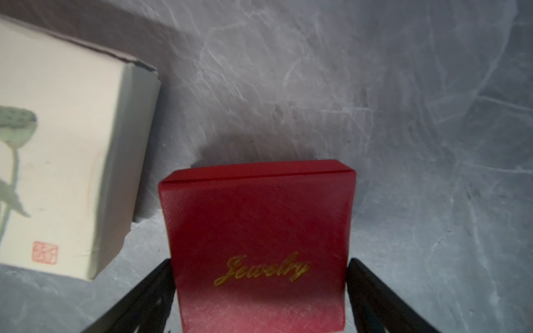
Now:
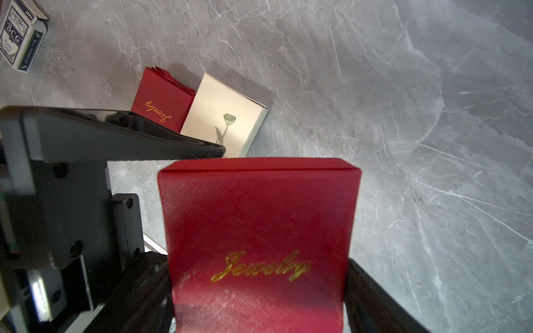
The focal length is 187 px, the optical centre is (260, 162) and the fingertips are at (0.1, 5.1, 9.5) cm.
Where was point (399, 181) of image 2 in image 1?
[446, 171]
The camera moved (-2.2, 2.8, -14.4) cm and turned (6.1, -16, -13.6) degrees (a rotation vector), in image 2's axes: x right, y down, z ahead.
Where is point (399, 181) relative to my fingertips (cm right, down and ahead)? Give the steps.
Match in image 1: (446, 171)
Lens distortion: small
With the camera's turn undone = (446, 171) rotated by (-6.1, 16, 13.6) degrees = (589, 274)
Parallax in x = 589 - 399 = 190 px
Pixels from centre = 589 - 260 = 329 px
Depth = (focal length · move right - pixels from centre · move ahead) / parallax = (187 · (-2.2) - 329 · (-14.4)) / 190 = (-411.4 - (-4737.6)) / 190 = 4326.2 / 190 = 22.8 cm
Right of the camera ≈ 17.0 cm
Down from the camera ≈ 2.1 cm
From the fingertips = (right, down, depth) - fingertips = (17.0, 2.1, 22.8) - (0.1, 5.1, 9.5) = (16.9, -3.0, 13.3) cm
Would closing now pinch that exact spot? no
